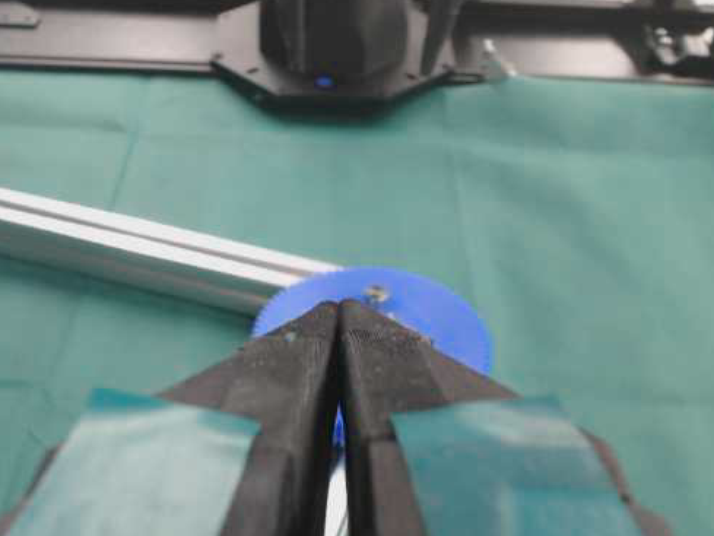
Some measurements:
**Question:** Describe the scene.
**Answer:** A gripper with dark fingers and teal patches points over a surface covered in green cloth. Beyond its fingertips is a blue toothed disc, next to a silver metal bar that runs off to the left. A dark rail and a dark machine base stand along the far edge.

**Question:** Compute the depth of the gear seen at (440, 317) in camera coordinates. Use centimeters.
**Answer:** 36.3

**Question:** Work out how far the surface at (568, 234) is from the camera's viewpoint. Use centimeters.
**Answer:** 58.2

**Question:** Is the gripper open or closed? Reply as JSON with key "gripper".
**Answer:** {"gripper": "closed"}

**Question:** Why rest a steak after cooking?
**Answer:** Resting helps the meat hold on to its juices when it is cut.

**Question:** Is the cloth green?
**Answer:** Yes, the cloth is green.

